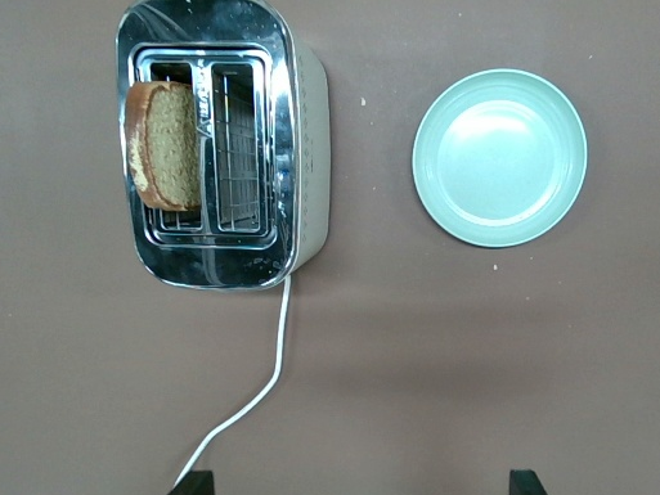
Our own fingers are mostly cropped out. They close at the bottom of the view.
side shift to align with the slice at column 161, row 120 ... left 0.179 metres
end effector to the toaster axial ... 0.287 metres
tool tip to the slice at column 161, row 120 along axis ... 0.251 metres
